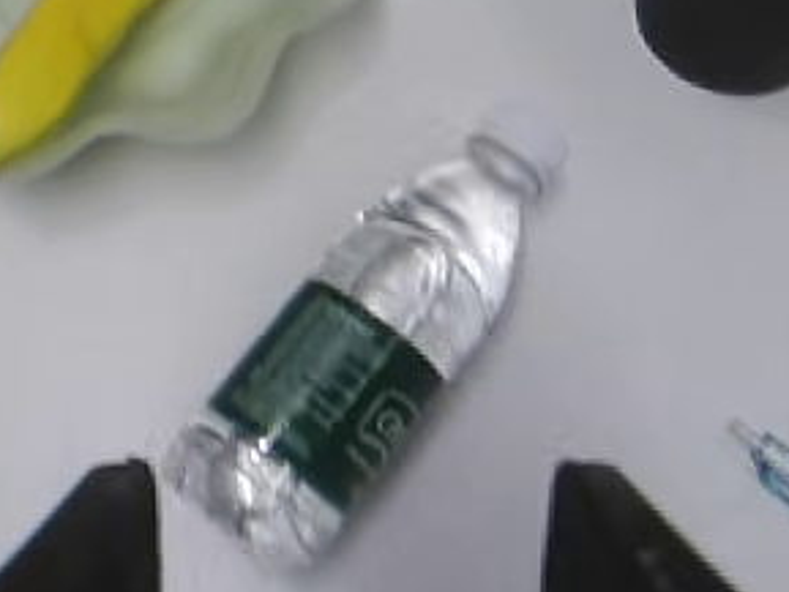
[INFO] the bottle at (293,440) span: 6.8 in
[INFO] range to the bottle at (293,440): 16.1 in
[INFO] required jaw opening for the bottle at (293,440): 2.2 in
